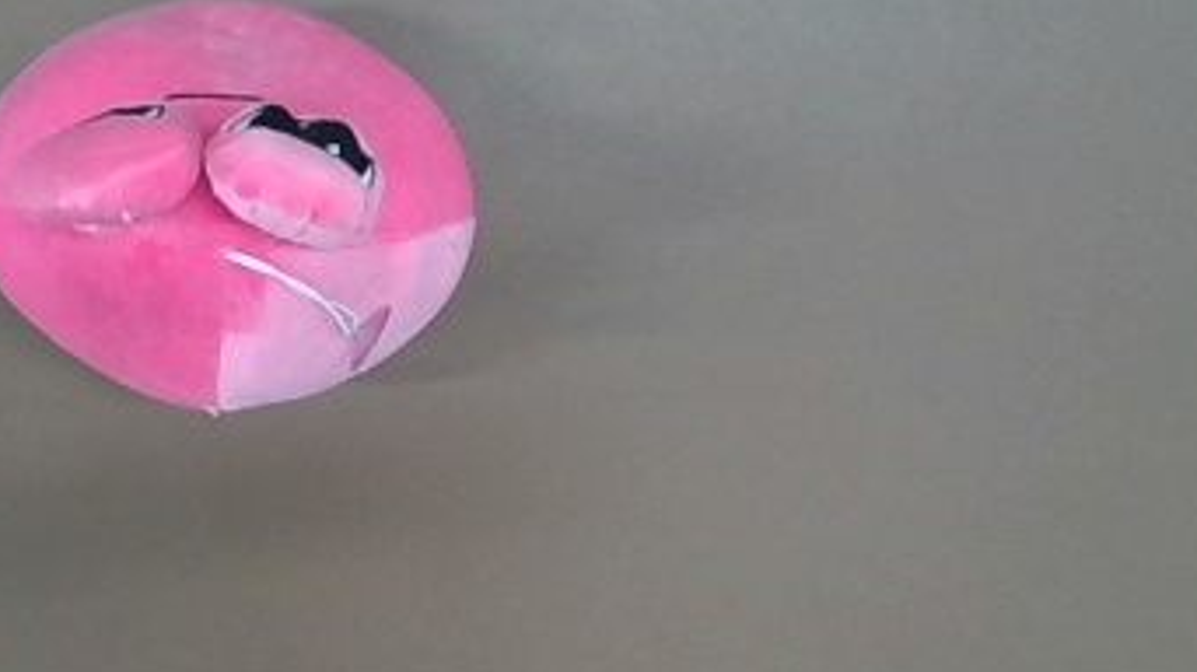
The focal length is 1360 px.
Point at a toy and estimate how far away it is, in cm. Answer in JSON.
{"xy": [222, 197], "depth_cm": 41.7}
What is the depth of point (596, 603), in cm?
62.0
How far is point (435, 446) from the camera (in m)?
0.61
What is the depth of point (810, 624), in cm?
61.9
